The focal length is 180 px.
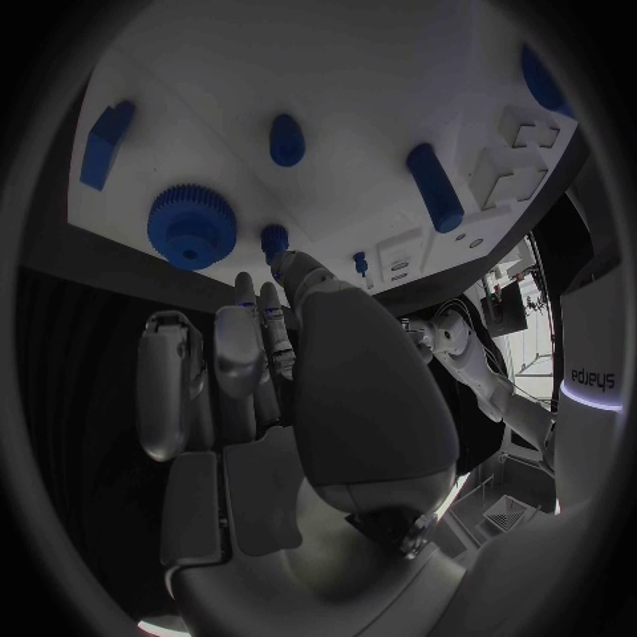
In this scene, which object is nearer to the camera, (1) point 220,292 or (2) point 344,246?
(2) point 344,246

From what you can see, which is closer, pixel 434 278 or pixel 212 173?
pixel 212 173

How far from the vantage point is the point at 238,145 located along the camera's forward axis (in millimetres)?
58

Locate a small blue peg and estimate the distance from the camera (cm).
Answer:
(275, 239), 12.5 cm

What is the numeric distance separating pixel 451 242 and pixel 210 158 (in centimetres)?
25.2

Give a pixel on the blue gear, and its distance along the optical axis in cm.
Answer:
[191,226], 8.6 cm

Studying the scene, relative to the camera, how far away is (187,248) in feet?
0.306

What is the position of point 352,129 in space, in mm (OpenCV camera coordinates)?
(17, -67, 61)

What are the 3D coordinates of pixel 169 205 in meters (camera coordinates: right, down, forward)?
(-0.080, -0.050, 0.071)

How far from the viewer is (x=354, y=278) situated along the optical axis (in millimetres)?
246

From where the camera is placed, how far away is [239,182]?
0.287 ft

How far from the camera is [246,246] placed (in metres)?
0.139

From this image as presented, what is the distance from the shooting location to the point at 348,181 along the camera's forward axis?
0.088 meters

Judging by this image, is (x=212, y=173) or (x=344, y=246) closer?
(x=212, y=173)

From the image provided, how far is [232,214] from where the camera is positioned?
0.105 meters

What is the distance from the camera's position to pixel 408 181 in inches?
3.49

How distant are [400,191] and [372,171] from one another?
0.027 metres

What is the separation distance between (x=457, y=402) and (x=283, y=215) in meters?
1.471
